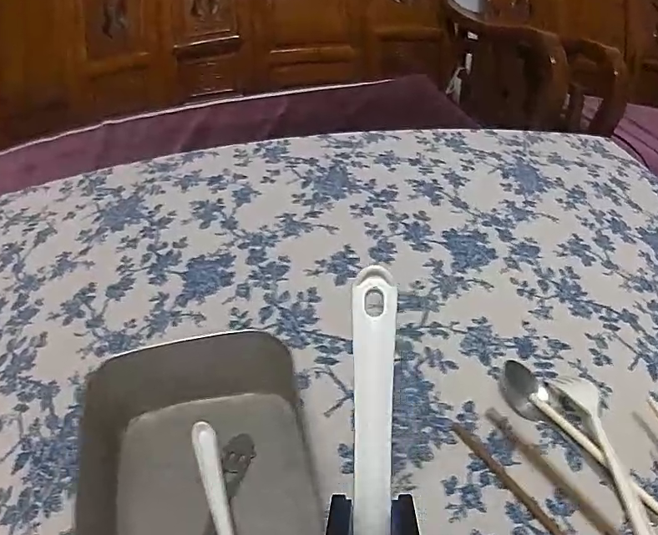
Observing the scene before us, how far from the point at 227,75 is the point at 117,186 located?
2.337ft

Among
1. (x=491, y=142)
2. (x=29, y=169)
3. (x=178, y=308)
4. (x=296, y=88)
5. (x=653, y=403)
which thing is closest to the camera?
(x=653, y=403)

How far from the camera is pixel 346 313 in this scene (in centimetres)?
38.7

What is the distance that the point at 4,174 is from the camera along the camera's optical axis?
0.978 metres

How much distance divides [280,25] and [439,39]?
397 millimetres

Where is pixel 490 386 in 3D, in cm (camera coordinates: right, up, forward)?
(10.8, -7.7, 32.6)

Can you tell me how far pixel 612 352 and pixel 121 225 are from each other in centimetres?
47.6

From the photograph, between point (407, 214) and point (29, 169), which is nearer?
point (407, 214)

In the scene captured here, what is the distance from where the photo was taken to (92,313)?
403 mm

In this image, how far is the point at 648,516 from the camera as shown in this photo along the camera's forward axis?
0.236 metres

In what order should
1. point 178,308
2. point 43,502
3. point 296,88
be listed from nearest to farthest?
point 43,502 → point 178,308 → point 296,88

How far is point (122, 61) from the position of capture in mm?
1141

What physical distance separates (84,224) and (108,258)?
3.62 inches

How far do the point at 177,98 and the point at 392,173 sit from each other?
0.824 meters

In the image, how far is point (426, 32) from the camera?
1.214m

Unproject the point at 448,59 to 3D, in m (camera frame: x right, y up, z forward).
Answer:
(0.288, 0.546, 1.222)

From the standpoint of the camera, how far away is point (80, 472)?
0.224 meters

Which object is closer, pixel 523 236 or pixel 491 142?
pixel 523 236

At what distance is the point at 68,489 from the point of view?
0.882ft

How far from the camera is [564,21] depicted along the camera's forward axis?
1.231 m

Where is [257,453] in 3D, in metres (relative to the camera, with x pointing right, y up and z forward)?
(-0.044, -0.108, 0.287)

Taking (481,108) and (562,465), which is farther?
(481,108)

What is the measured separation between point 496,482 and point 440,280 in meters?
0.190
